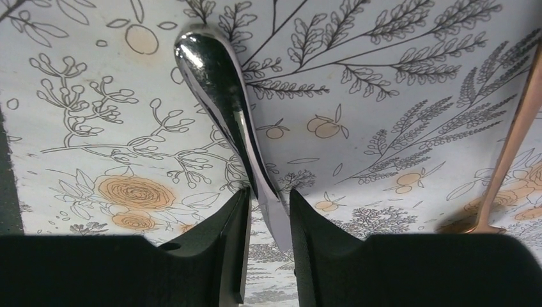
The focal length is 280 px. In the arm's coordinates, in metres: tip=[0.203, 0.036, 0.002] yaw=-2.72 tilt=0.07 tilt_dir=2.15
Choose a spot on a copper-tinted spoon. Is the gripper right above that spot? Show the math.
Copper-tinted spoon: at (529, 105)
Where the gripper would land: (268, 191)
Gap right in the image ≈ 0.090 m
Gap up in the image ≈ 0.067 m
Image right, in the arm's axes = (cos(yaw), sin(yaw)) = (cos(-2.72), sin(-2.72)) = (-0.912, -0.409)
Image up, in the arm's axes = (-sin(yaw), cos(yaw)) = (0.409, -0.912)
Move = gap right * image right + gap up * image up = 0.090 * (-0.912, -0.409) + 0.067 * (0.409, -0.912) = (-0.055, -0.098) m
Target = tip + move = (0.203, 0.036) + (-0.055, -0.098) = (0.148, -0.062) m
Distance to move = sqrt((-0.055)^2 + (-0.098)^2) = 0.112 m
Lined up (within 0.02 m)? 0.112 >= 0.02, so no
